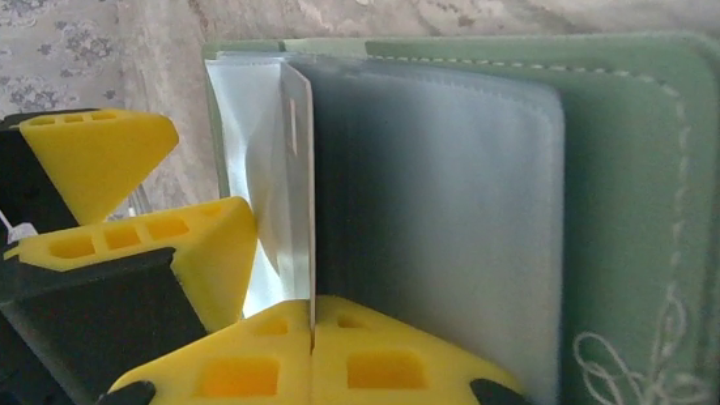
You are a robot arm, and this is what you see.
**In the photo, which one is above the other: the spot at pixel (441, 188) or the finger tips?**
The spot at pixel (441, 188).

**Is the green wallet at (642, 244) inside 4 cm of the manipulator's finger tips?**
Nope.

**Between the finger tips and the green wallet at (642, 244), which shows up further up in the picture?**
The green wallet at (642, 244).

